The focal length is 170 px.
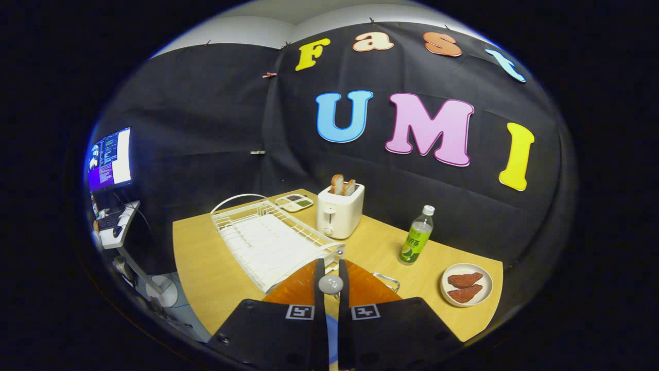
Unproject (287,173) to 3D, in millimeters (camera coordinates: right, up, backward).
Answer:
(-291, 131, -1008)

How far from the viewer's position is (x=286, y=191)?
3.468ft

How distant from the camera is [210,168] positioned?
2.547ft

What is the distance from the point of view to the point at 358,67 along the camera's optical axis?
1.833 feet

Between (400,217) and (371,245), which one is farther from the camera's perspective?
(400,217)

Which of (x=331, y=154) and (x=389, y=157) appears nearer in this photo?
(x=389, y=157)

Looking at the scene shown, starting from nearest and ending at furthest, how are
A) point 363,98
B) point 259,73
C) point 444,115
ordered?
point 444,115
point 363,98
point 259,73

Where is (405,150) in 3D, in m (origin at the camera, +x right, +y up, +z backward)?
(0.276, 0.186, -0.589)

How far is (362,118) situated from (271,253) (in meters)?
0.667

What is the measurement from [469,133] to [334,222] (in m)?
0.610

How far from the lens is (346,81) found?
616 millimetres

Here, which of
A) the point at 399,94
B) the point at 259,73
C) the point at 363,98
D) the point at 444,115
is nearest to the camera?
the point at 444,115

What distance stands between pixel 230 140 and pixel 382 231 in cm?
97.9

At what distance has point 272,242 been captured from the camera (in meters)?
0.475

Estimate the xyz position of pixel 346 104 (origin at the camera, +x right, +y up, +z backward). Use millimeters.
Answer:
(56, 449, -658)

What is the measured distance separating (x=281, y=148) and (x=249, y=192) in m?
0.392

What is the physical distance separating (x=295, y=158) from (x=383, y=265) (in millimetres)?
785

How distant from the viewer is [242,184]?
0.969m

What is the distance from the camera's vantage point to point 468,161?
460mm

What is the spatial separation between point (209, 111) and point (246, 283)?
3.235 feet

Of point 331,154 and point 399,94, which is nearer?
point 399,94

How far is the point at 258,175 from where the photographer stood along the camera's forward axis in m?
1.037

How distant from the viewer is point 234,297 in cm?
26.0
